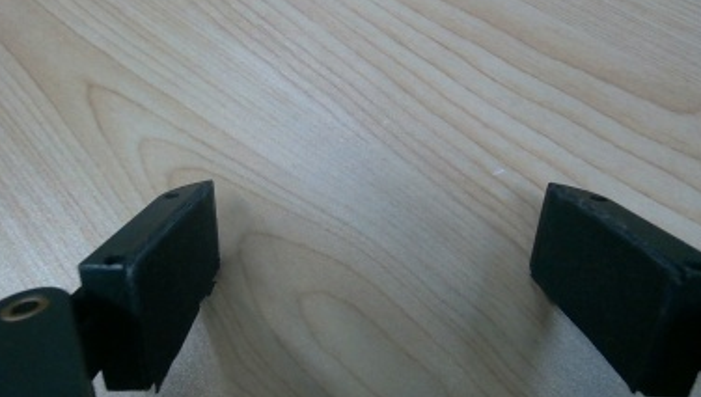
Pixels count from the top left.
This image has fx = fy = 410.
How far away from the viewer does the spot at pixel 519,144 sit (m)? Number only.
0.121
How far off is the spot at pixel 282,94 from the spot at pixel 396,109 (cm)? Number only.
3.6
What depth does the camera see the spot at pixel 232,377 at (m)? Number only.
0.091
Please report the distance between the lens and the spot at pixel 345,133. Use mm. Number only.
121
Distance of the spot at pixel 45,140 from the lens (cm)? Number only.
11.7
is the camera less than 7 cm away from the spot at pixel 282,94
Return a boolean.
false
